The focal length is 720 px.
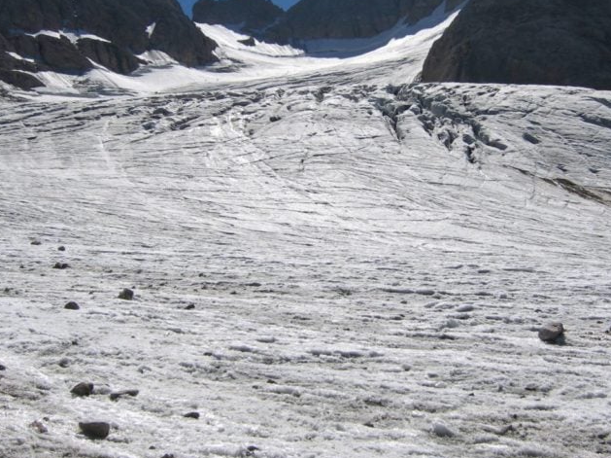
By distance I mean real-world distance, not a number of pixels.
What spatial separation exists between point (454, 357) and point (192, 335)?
331 centimetres

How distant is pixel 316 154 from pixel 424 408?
28.1m

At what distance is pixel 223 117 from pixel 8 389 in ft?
124

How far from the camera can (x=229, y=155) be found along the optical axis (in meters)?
35.3

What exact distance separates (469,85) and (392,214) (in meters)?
27.1

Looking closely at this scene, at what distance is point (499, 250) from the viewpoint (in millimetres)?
18882

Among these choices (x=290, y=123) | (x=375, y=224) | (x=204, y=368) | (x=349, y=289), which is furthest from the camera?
(x=290, y=123)

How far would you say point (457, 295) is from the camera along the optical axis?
41.6 ft

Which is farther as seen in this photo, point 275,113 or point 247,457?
point 275,113

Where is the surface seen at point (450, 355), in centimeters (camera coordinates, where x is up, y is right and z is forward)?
(-157, 181, 900)

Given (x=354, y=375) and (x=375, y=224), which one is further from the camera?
(x=375, y=224)

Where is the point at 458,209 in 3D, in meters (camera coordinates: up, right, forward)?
(0.69, 5.46, 25.45)

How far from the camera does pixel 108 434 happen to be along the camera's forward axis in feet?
19.8

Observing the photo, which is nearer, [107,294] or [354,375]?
[354,375]

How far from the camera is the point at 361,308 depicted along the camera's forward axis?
11.7m

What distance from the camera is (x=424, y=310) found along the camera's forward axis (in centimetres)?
1153

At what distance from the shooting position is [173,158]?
34527mm

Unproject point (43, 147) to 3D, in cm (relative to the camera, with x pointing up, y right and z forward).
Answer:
(421, -1331, 3777)

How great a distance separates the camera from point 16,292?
11.4 m

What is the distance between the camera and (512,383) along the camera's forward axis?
7.90 m

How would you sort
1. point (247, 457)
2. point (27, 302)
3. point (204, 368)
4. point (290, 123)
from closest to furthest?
point (247, 457)
point (204, 368)
point (27, 302)
point (290, 123)

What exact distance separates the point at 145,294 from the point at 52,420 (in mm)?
5769

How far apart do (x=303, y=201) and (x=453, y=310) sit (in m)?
15.3
